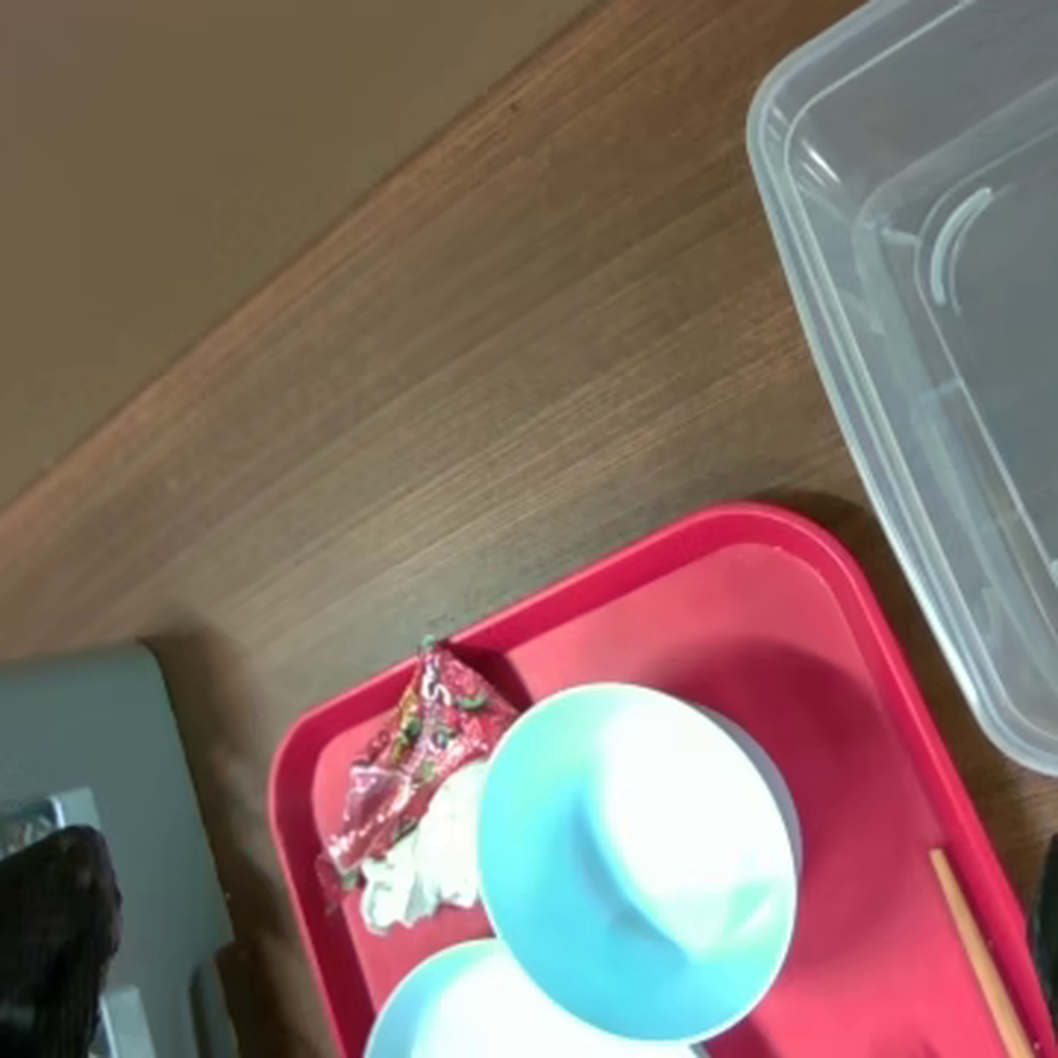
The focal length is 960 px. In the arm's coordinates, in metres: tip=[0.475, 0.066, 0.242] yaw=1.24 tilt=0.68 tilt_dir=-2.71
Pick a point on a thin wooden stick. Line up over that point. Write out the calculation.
Thin wooden stick: at (971, 941)
Spot straight below the gripper: (948, 668)
Error right in the image ≈ 0.006 m
Error up in the image ≈ -0.087 m
Image right, in the arm's axes = (cos(yaw), sin(yaw)) = (cos(1.24), sin(1.24)) = (0.325, 0.946)
Image up, in the arm's axes = (-sin(yaw), cos(yaw)) = (-0.946, 0.325)
Move = error right · image right + error up · image up = 0.006 · (0.325, 0.946) + (-0.087) · (-0.946, 0.325) = (0.084, -0.023) m
Target = tip + move = (0.475, 0.066) + (0.084, -0.023) = (0.559, 0.043) m
Distance to move = √(0.084² + (-0.023)²) = 0.087 m
Already lined up (within 0.02 m)? 0.087 ≥ 0.02, so no
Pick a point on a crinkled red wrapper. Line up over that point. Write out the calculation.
Crinkled red wrapper: at (442, 733)
Spot straight below the gripper: (948, 668)
Error right in the image ≈ -0.197 m
Error up in the image ≈ -0.037 m
Image right, in the arm's axes = (cos(yaw), sin(yaw)) = (cos(1.24), sin(1.24)) = (0.325, 0.946)
Image up, in the arm's axes = (-sin(yaw), cos(yaw)) = (-0.946, 0.325)
Move = error right · image right + error up · image up = -0.197 · (0.325, 0.946) + (-0.037) · (-0.946, 0.325) = (-0.029, -0.198) m
Target = tip + move = (0.475, 0.066) + (-0.029, -0.198) = (0.446, -0.132) m
Distance to move = √((-0.029)² + (-0.198)²) = 0.200 m
Already lined up (within 0.02 m)? 0.200 ≥ 0.02, so no
